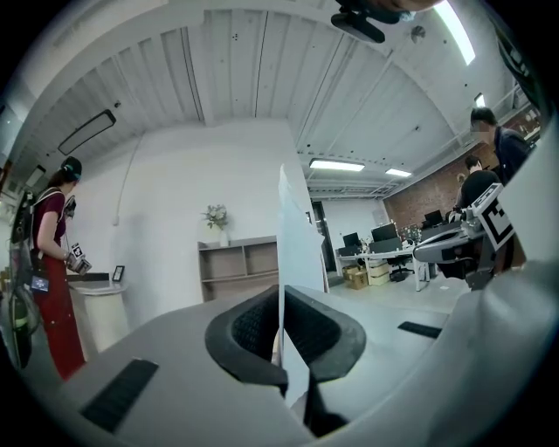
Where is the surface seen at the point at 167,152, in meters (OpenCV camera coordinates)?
(-1.253, -0.784, 1.094)

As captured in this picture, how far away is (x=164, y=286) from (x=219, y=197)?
0.865 m

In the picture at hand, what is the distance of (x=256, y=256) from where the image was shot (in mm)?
1019

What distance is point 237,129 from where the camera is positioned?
4.506 ft

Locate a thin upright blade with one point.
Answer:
(293, 231)

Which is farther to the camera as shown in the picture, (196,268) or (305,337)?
(196,268)

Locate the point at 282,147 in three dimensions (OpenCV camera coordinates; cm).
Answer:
(2.9, -88.0, 142.7)

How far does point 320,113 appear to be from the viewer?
162.1 cm

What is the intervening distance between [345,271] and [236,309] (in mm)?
4284

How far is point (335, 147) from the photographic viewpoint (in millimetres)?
2464

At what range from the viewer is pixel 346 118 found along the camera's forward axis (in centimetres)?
171.3

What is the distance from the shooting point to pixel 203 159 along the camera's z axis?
3.810ft

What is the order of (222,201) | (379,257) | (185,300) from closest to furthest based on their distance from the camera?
(185,300) < (222,201) < (379,257)

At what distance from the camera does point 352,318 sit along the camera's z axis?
0.054 metres

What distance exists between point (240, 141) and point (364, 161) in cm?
336.9

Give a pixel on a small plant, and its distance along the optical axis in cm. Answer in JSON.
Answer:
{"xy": [215, 216], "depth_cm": 87.1}

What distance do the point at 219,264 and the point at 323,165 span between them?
2.261 m

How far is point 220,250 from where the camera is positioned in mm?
977

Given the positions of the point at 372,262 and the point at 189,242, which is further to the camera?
the point at 372,262
